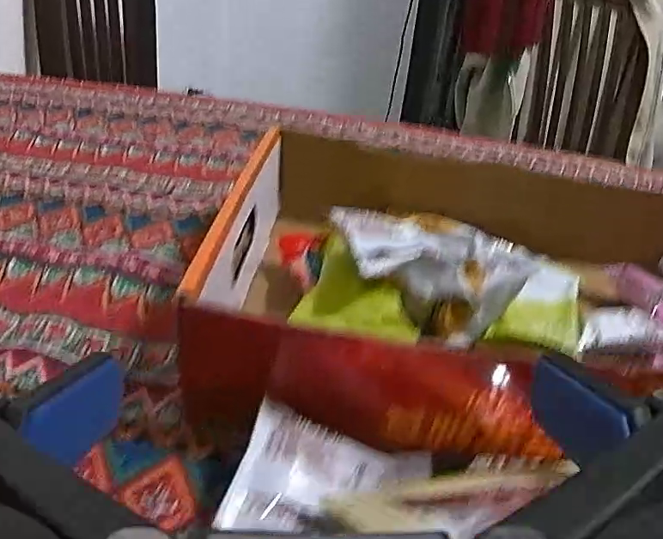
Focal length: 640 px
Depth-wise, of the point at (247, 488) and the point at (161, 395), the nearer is the point at (247, 488).
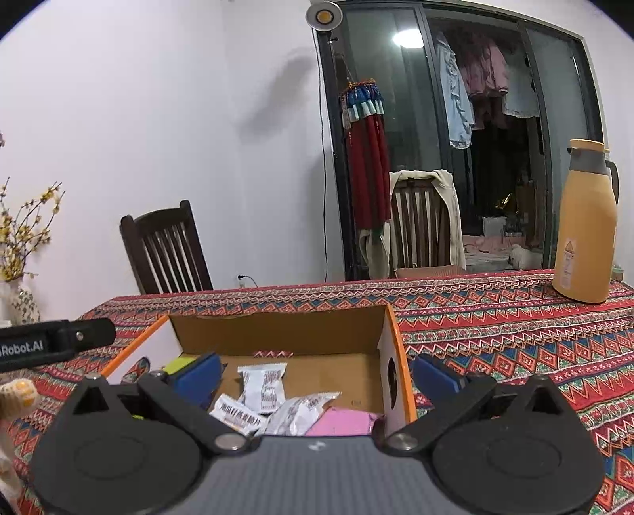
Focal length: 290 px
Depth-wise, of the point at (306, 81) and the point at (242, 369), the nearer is the point at (242, 369).
